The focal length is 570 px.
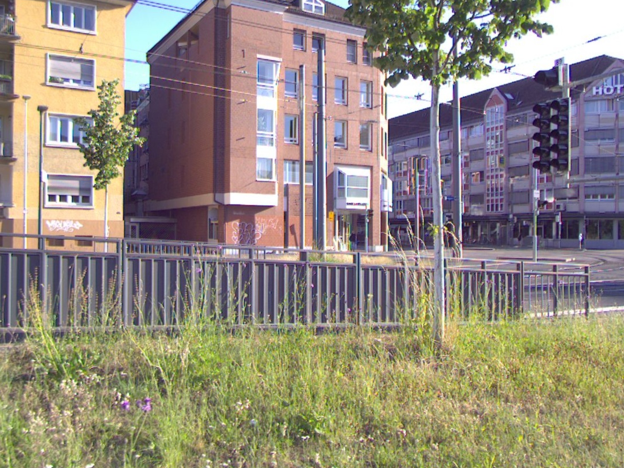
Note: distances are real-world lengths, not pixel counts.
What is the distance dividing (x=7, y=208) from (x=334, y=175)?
2320 centimetres

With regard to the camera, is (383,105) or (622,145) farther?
(622,145)

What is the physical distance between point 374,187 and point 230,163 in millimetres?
13104

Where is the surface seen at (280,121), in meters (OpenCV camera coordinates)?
(-2.32, -7.82, 40.88)

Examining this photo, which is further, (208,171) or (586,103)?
(586,103)

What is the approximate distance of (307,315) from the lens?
6444 mm

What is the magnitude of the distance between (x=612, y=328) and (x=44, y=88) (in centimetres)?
3111

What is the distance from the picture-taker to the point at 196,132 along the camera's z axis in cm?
4010

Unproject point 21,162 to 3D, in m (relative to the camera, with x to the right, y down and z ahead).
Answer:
(-16.10, -3.81, 29.89)

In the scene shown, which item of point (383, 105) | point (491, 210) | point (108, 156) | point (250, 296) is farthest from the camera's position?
point (491, 210)

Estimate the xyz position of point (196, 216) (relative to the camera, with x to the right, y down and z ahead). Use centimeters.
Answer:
(-877, -128, 4220)

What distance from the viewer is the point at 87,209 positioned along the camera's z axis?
32.1 m

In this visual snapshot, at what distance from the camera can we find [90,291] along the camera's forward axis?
5262 millimetres

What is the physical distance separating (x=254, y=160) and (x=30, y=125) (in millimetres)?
14645

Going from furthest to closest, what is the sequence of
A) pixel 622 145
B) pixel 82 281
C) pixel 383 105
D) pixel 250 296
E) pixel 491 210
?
pixel 491 210 → pixel 622 145 → pixel 383 105 → pixel 250 296 → pixel 82 281

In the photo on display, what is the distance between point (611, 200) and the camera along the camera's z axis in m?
64.8

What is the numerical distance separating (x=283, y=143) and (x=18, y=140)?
59.1ft

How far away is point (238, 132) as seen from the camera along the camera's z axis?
124 feet

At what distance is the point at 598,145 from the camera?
65.0 metres

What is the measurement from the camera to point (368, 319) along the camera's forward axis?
6.87 metres

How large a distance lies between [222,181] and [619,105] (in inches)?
1901

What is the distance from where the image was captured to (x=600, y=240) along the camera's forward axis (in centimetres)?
6569

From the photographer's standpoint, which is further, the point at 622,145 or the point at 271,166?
the point at 622,145
